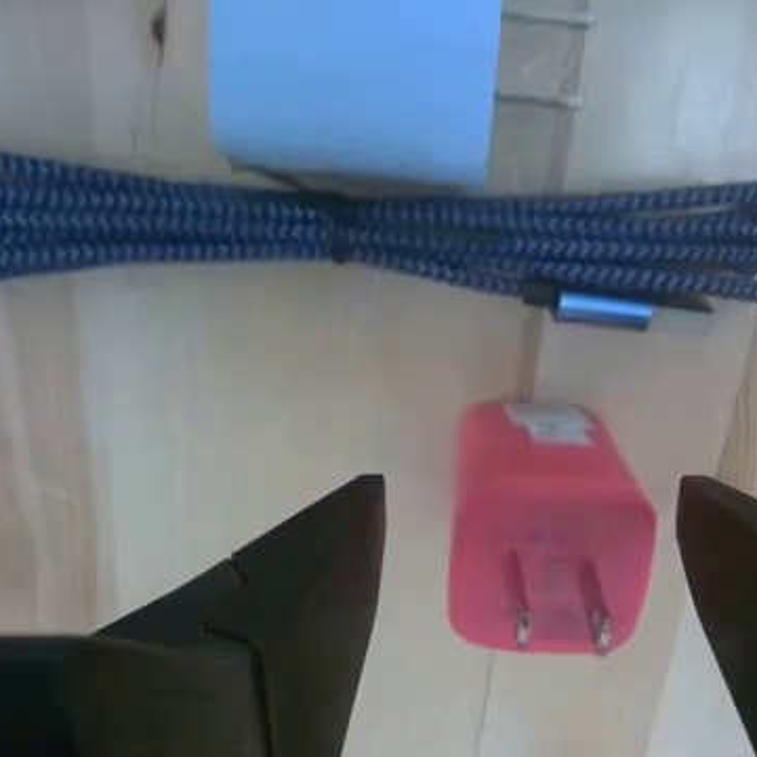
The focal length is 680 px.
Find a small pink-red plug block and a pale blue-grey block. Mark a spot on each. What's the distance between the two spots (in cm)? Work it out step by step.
Small pink-red plug block: pixel (554, 524), depth ≈ 11.2 cm
Pale blue-grey block: pixel (354, 76), depth ≈ 10.2 cm
Gap in the image plane ≈ 7.6 cm
Depth gap = 11.2 - 10.2 = 1.0 cm
Straight-line distance = √(gap in the image plane² + depth gap²) = √(7.6² + 1.0²) = 7.7 cm
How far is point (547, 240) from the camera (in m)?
0.12
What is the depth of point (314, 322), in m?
0.14
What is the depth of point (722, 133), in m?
0.13
